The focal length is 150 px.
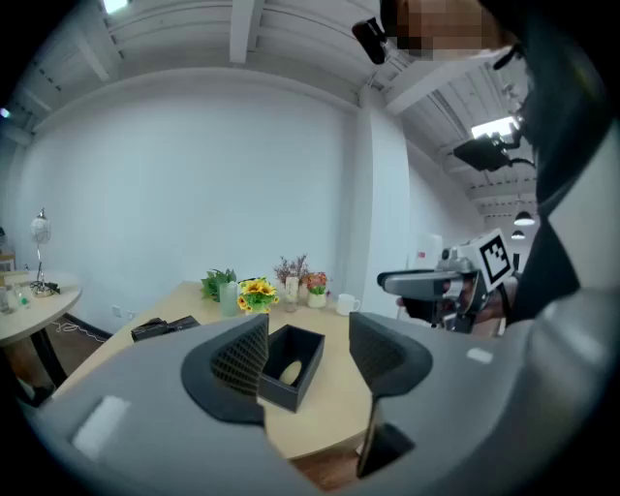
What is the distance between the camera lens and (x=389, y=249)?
3.944 ft

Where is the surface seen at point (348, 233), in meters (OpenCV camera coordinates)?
(0.357, -0.110, 1.325)

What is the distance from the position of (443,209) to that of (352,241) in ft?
6.677

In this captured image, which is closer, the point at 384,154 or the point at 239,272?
the point at 239,272

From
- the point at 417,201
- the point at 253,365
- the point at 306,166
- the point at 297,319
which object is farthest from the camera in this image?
the point at 417,201

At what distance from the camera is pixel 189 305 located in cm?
56.1

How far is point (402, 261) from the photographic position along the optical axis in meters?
1.270

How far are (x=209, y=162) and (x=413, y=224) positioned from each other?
2.246 m

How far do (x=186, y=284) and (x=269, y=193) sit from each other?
2.945 ft

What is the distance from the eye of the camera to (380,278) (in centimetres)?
22.7

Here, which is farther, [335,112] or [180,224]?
[335,112]

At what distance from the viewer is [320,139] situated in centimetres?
119.0

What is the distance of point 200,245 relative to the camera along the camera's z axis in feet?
2.997

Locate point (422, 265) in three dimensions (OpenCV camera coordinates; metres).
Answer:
(1.189, 0.212, 1.304)

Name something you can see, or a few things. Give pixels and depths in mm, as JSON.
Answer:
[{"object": "container", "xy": [291, 368], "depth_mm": 349}]

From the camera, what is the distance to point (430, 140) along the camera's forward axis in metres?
1.704

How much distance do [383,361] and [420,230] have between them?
223.3cm

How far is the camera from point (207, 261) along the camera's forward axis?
94.0 cm
